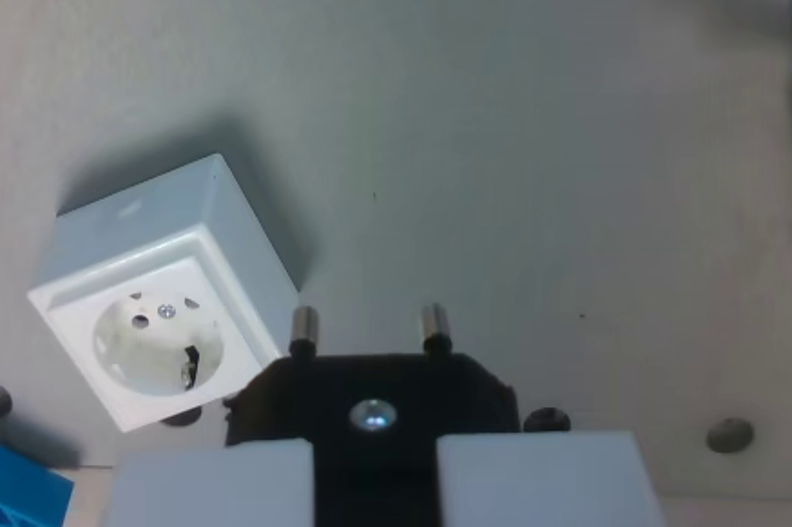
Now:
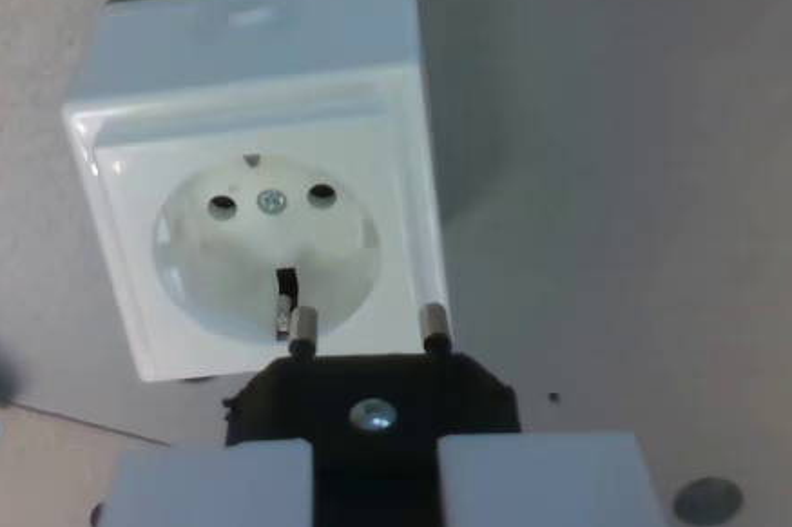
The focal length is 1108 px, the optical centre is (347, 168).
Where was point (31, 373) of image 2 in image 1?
[87, 445]
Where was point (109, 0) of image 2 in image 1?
[58, 214]
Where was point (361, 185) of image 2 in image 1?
[199, 297]
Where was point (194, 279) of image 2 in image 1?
[132, 368]
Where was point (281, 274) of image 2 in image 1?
[188, 350]
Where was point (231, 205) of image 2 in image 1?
[144, 319]
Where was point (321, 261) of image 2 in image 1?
[205, 340]
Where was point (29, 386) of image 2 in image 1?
[88, 453]
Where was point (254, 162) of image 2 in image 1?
[138, 296]
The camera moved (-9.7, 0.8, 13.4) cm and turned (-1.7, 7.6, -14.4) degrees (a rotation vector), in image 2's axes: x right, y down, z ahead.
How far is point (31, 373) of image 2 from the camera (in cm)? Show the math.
Same point in image 1: (87, 445)
Lens distortion: small
Corrected for the turn = (87, 445) rotated by (1.7, -7.6, 14.4) degrees = (-131, 327)
Disparity in x = -131 - 31 = -162 px
Pixels from centre = -131 - 347 = -478 px
Depth = (focal length · move right - pixels from centre · move ahead) / disparity = (1108 · (-9.7) - (-478) · 13.4) / (-162) = (-10747.6 - (-6405.2)) / (-162) = -4342.4 / (-162) = 26.8 cm
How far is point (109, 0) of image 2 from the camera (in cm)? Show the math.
Same point in image 1: (58, 214)
Lens distortion: small
Corrected for the turn = (58, 214) rotated by (1.7, -7.6, 14.4) degrees = (-102, 87)
Disparity in x = -102 - 109 = -211 px
Pixels from centre = -102 - 347 = -449 px
Depth = (focal length · move right - pixels from centre · move ahead) / disparity = (1108 · (-9.7) - (-449) · 13.4) / (-211) = (-10747.6 - (-6016.6)) / (-211) = -4731 / (-211) = 22.4 cm
